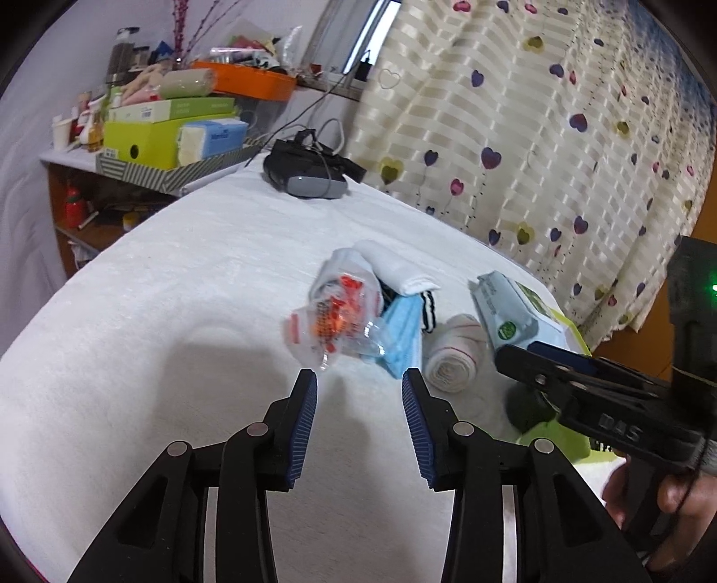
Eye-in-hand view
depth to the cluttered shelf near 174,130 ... 12.4 inches
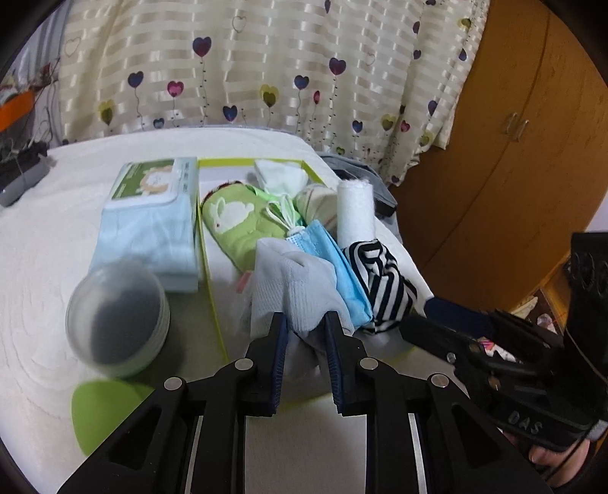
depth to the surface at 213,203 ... 8.1 inches
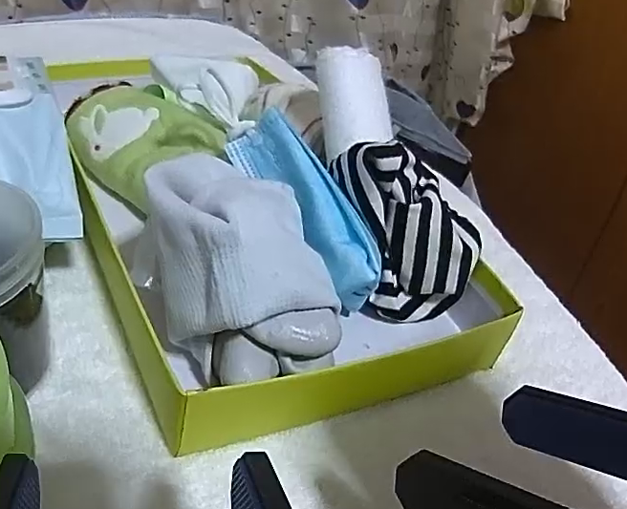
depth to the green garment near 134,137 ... 10.7 inches
